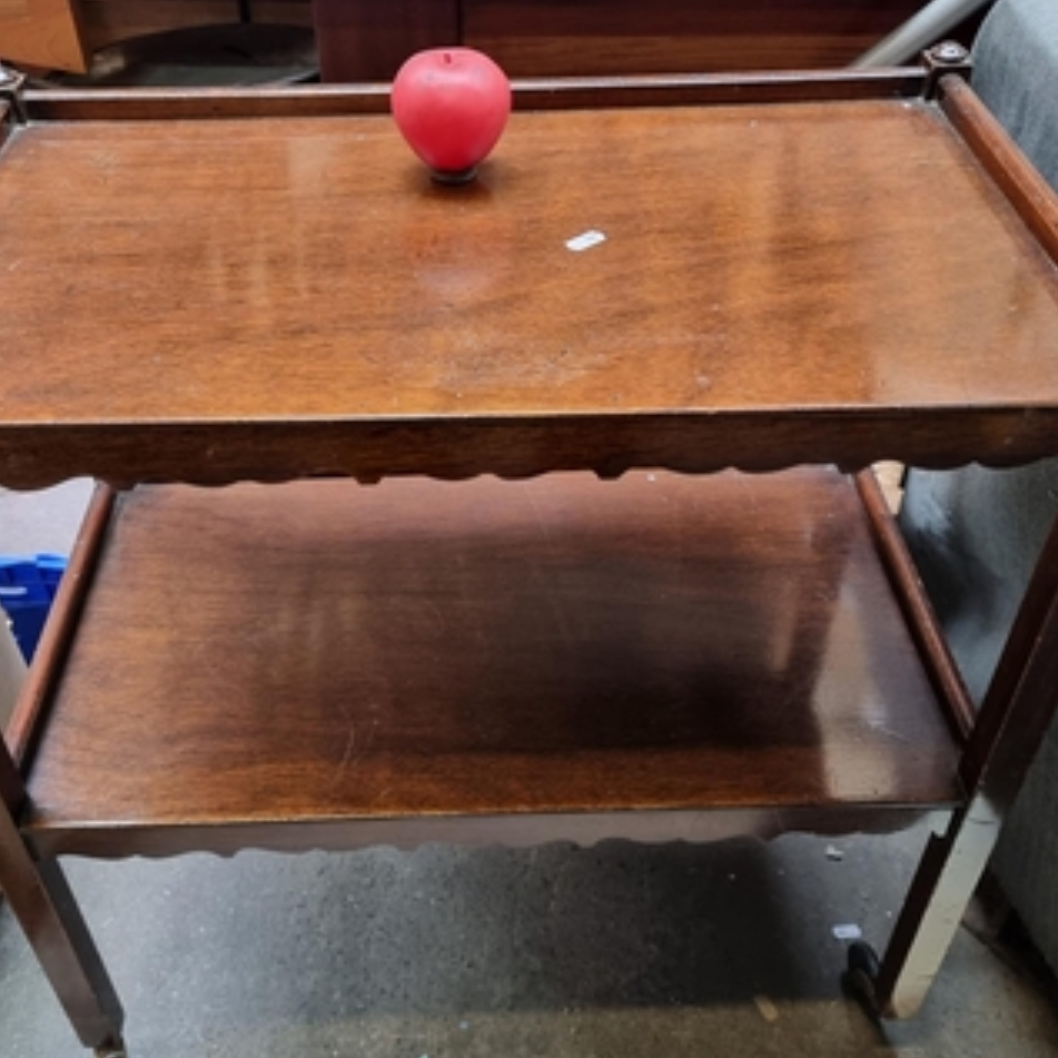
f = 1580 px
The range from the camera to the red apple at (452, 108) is 87.6cm.
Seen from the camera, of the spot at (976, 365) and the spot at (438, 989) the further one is the spot at (438, 989).
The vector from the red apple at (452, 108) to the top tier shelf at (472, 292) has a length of 11.8cm.
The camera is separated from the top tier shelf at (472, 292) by 83.1cm.
